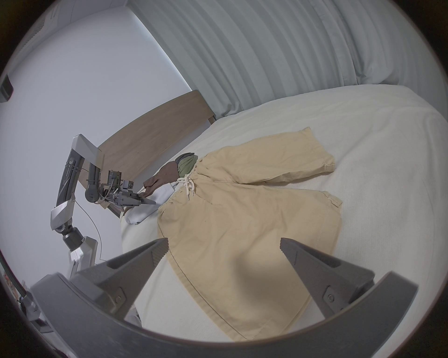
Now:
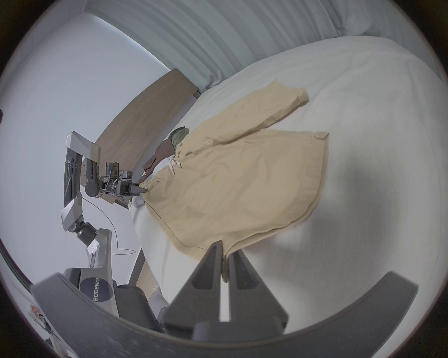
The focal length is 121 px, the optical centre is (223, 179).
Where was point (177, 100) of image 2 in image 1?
[192, 121]
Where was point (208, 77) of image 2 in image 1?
[226, 105]
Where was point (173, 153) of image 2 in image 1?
[180, 179]
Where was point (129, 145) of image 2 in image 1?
[135, 155]
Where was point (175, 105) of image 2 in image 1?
[189, 126]
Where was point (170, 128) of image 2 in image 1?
[179, 149]
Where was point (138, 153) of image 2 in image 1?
[143, 165]
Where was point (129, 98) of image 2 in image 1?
[147, 108]
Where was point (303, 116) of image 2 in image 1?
[321, 188]
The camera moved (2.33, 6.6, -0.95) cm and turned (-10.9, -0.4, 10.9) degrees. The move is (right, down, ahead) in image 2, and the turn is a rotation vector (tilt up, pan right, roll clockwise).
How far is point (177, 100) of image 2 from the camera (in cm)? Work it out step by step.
In image 1: (192, 121)
Lens distortion: too large to triangulate
Depth ≈ 110.7 cm
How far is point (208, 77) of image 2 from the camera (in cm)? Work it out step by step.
In image 1: (226, 105)
Lens distortion: too large to triangulate
Depth ≈ 106.3 cm
